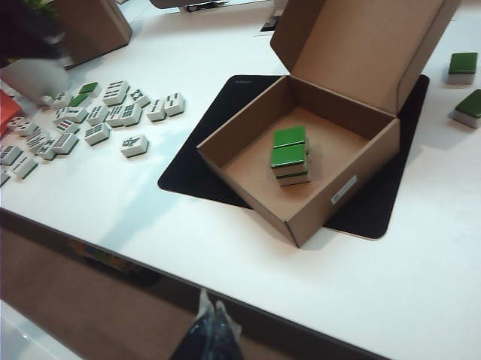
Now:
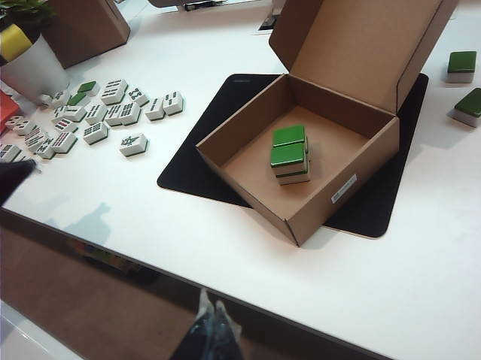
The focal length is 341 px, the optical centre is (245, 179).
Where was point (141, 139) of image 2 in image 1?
[142, 140]
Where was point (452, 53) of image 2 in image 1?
[453, 54]
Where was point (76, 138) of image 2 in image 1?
[77, 139]
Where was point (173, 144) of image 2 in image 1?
[174, 145]
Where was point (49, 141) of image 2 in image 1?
[50, 142]
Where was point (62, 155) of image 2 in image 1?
[63, 156]
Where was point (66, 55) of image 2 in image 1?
[68, 56]
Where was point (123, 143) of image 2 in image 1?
[124, 144]
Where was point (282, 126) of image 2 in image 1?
[283, 127]
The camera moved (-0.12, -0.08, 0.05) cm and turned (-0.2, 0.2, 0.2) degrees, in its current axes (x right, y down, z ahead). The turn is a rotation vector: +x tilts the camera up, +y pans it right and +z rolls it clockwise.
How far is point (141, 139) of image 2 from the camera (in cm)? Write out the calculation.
In image 1: (142, 140)
Lens distortion: small
Corrected for the turn = (142, 140) rotated by (0.2, -0.2, -0.2) degrees = (141, 139)
Parallax in x = 141 − 141 = 0 px, too small to triangulate
Estimated depth ≈ 62.9 cm
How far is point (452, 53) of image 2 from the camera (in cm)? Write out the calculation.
In image 1: (453, 54)
Lens distortion: small
Corrected for the turn = (453, 54) rotated by (0.2, -0.2, -0.2) degrees = (451, 52)
Parallax in x = 451 − 452 = -1 px, too small to triangulate
Estimated depth ≈ 49.1 cm
